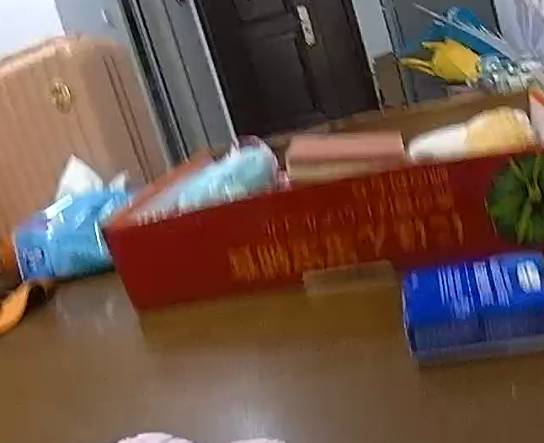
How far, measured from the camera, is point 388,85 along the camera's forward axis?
4464mm

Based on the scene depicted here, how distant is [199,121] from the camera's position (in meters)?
4.48

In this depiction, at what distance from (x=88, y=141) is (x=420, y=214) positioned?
17.08 inches

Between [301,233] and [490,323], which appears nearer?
[490,323]

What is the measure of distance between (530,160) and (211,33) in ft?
16.00

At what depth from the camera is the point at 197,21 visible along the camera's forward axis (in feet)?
16.01

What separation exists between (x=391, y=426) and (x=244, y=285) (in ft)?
0.62

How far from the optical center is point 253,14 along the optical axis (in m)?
4.84

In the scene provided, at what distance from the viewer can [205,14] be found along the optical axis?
16.099ft

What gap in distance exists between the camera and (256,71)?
16.331ft

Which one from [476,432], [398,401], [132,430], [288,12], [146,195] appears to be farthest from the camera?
[288,12]

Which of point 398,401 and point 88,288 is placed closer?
point 398,401

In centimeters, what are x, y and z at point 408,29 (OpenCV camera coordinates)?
(68.0, -99.0, 302.8)

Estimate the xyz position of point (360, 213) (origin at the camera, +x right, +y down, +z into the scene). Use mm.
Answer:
(54, -6, 382)

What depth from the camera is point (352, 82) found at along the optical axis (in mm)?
4879

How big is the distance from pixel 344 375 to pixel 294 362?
35 mm

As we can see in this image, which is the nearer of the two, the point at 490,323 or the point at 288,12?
the point at 490,323

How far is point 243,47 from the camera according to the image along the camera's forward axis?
4939 mm

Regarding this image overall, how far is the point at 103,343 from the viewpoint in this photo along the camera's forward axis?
1.383 ft

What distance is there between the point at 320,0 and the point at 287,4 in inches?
10.16

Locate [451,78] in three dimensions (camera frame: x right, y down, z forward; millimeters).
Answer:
(798, -662, 2705)

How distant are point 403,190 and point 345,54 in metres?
4.67

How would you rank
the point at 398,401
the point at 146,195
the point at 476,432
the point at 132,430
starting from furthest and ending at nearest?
the point at 146,195 → the point at 132,430 → the point at 398,401 → the point at 476,432
